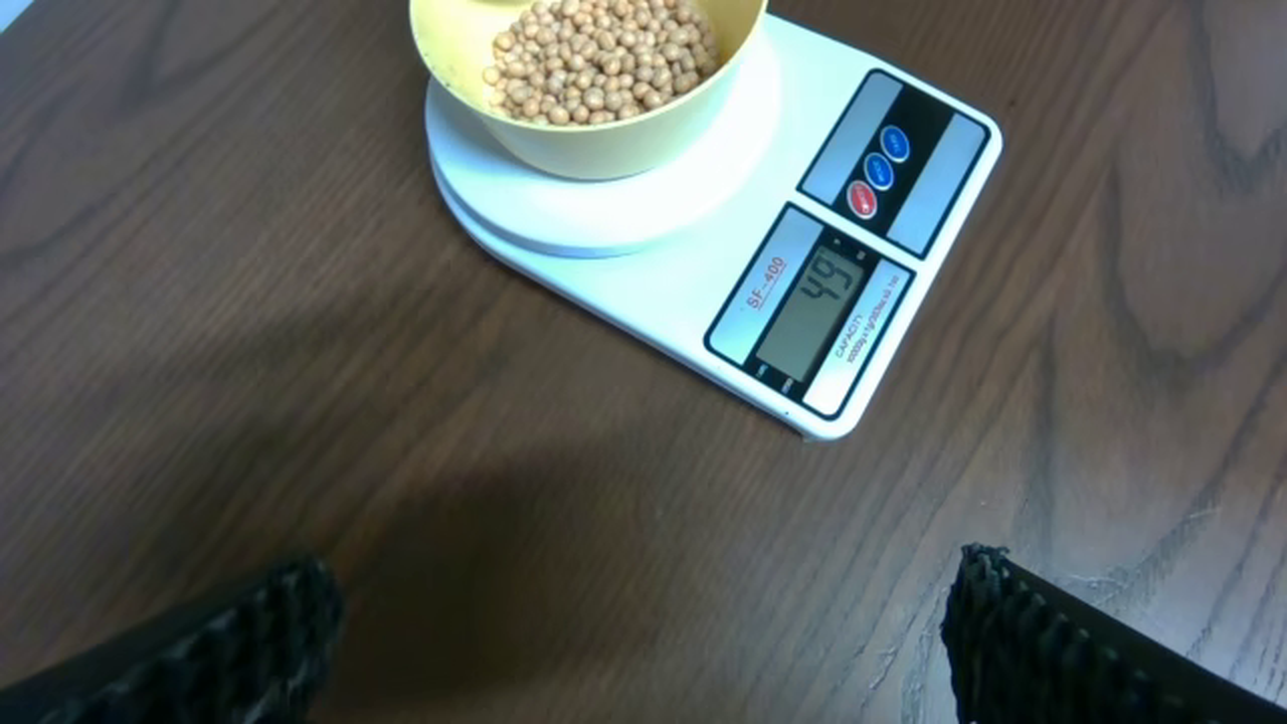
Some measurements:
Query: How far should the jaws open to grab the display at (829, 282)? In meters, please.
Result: 0.020 m
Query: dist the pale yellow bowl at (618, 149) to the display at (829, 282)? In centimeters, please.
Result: 9.2 cm
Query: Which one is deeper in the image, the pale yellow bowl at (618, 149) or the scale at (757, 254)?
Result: The scale
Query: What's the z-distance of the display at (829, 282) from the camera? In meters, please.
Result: 0.243 m
